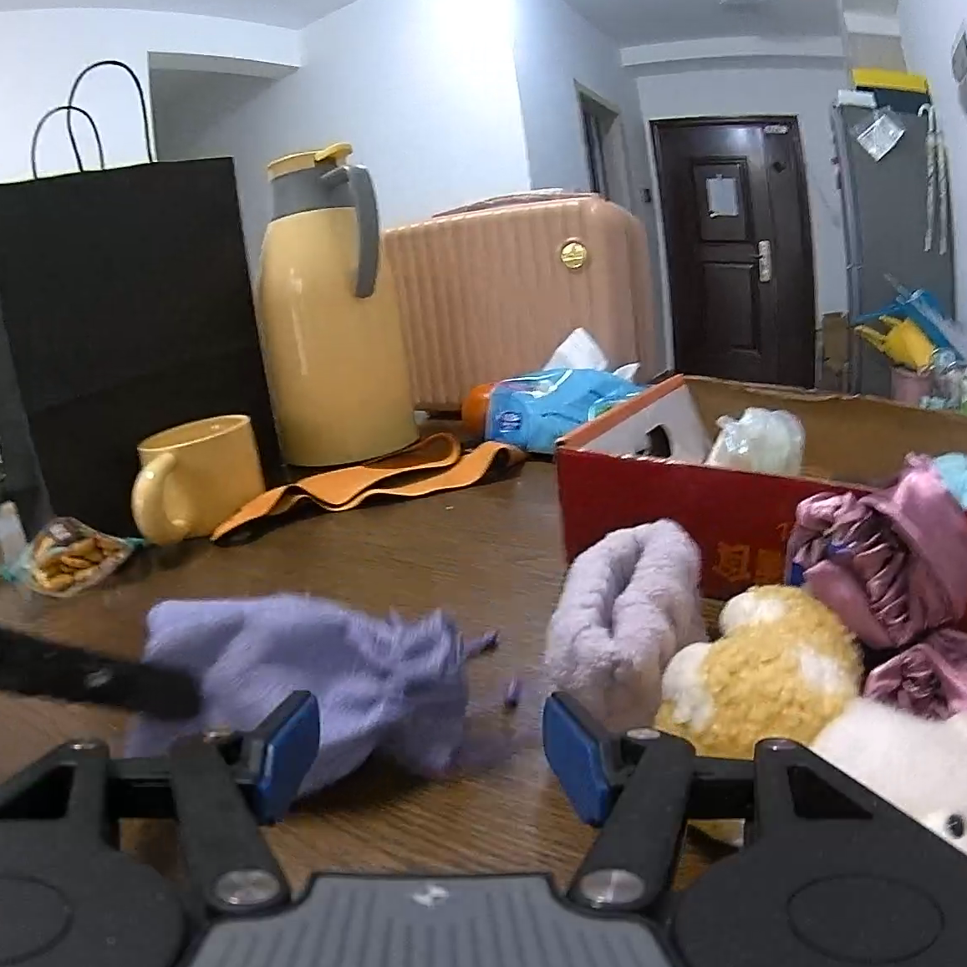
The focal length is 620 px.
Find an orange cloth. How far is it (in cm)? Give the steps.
Location: (365, 486)
Opposite edges: (244, 505), (514, 448)
Span in pixels = sqrt((514 - 244)^2 + (505 - 448)^2) = 276 px
True span ≈ 22.5 cm
Depth = focal length * true span / span in pixels = 620 * 22.5 / 276 = 50.5 cm
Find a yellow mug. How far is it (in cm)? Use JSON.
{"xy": [202, 478], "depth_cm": 44.7}
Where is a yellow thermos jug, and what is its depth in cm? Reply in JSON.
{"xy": [332, 315], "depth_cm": 53.3}
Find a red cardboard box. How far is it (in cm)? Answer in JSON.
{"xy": [750, 532], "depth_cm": 26.6}
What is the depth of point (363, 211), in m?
0.47
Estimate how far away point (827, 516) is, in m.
0.18
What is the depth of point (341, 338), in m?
0.54
